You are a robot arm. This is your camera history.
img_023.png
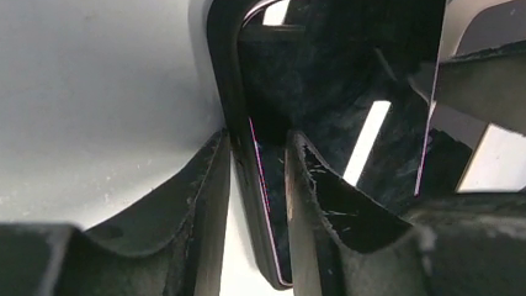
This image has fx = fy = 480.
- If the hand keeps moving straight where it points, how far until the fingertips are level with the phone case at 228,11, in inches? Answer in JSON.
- {"result_in": 0.3}
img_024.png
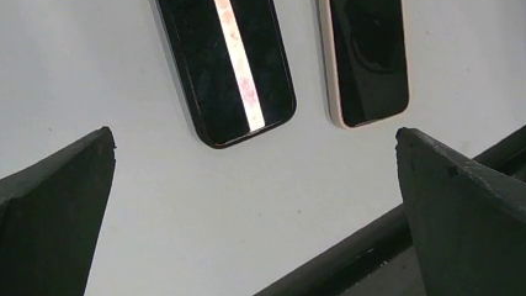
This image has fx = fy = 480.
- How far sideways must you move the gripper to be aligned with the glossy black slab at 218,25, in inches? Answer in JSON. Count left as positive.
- {"left_in": 1.0}
